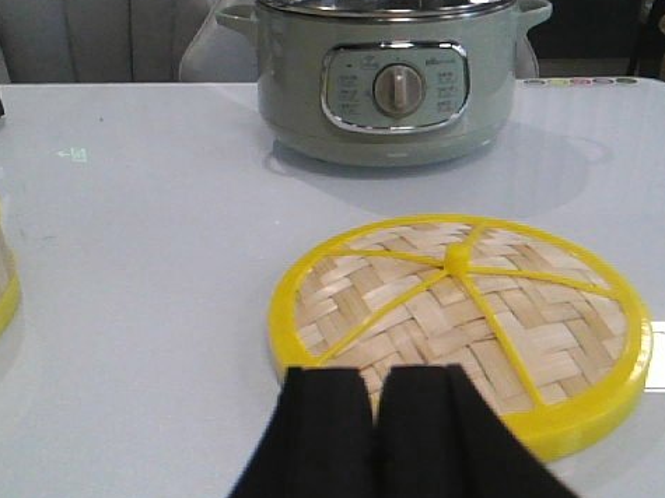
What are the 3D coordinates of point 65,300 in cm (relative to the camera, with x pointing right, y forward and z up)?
(-17.1, 45.5, -3.2)

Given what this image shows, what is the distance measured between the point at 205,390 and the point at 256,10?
1.188 feet

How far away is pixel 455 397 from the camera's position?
10.4cm

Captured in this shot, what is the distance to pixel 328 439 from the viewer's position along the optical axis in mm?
94

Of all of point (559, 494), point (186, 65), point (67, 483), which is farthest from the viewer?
point (186, 65)

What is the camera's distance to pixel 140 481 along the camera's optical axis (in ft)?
1.062

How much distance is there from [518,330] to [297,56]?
316 millimetres

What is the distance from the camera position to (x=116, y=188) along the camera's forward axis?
602 millimetres

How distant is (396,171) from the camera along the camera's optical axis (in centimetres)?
61.6

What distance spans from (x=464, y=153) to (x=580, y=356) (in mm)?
290

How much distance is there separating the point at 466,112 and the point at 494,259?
0.671ft

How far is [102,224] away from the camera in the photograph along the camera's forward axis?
54.4 centimetres

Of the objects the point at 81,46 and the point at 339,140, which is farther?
the point at 81,46

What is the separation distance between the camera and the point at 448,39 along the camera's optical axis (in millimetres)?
541

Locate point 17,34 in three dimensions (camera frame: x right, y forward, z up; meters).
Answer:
(-0.628, 1.415, 0.430)

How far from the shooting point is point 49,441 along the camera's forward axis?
1.142ft

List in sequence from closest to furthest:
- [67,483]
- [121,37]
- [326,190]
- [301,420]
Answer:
[301,420], [67,483], [326,190], [121,37]

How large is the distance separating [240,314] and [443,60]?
0.262 metres

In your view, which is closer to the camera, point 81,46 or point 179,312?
point 179,312

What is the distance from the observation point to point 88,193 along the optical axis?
1.945 ft

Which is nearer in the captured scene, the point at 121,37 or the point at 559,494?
the point at 559,494

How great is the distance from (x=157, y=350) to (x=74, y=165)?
30.4 centimetres

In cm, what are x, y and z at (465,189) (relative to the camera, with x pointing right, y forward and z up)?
(11.3, 58.1, 5.1)
